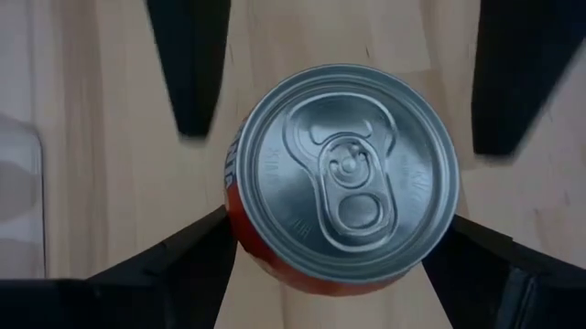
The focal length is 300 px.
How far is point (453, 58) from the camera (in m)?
0.222
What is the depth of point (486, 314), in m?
0.070
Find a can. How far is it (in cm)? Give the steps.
Pixel: (342, 184)
Edges: (260, 100), (420, 260)
Size in pixels = √((420 - 260)² + (260 - 100)²) = 226 px
Physical size ≈ 5.6 cm
Depth = focal length × physical size / size in pixels = 300 × 5.6 / 226 = 7.4 cm
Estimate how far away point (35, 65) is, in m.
0.217
